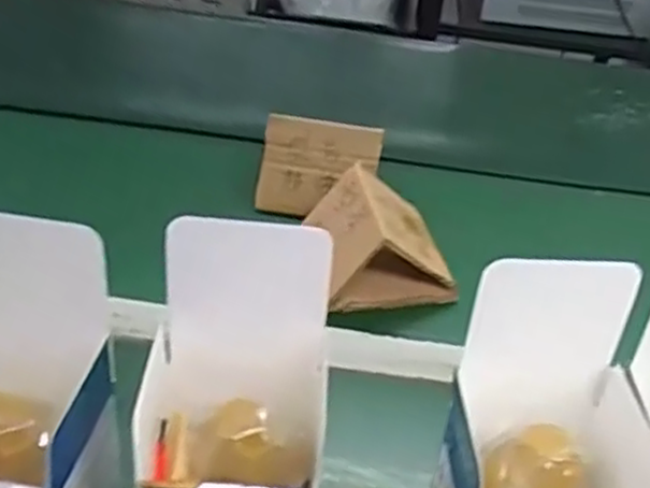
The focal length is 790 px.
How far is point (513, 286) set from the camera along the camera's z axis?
1.245 ft

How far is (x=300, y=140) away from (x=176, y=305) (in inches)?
12.50

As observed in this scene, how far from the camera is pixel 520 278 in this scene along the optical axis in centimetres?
37.9

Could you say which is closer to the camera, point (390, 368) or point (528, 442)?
point (528, 442)

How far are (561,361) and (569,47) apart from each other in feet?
6.468

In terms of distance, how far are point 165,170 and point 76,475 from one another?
2.593 ft

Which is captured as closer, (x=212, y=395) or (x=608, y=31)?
(x=212, y=395)

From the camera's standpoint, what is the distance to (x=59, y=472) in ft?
1.179

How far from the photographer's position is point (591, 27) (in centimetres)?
213.6

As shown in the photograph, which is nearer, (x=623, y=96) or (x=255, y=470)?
(x=255, y=470)

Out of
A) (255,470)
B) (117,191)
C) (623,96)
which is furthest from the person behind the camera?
(117,191)

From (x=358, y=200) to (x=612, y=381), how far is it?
0.270 m

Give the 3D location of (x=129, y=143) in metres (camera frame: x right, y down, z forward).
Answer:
(-0.267, -0.137, 1.092)

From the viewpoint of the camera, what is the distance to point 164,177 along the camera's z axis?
113.6 cm

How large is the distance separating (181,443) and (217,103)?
77.8 cm

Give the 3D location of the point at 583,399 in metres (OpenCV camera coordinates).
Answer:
(0.139, 0.083, 0.420)

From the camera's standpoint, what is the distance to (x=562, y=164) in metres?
0.858

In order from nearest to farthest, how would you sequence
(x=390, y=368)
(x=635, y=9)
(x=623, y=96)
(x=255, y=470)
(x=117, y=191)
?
(x=255, y=470)
(x=390, y=368)
(x=623, y=96)
(x=117, y=191)
(x=635, y=9)

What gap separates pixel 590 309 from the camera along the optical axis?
0.390 metres

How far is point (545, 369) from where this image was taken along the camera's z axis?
0.408 metres

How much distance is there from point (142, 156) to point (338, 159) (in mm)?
497

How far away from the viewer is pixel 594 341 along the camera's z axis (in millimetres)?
400

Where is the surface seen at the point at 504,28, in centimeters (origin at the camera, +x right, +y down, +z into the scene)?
(51.1, -61.4, 224.1)
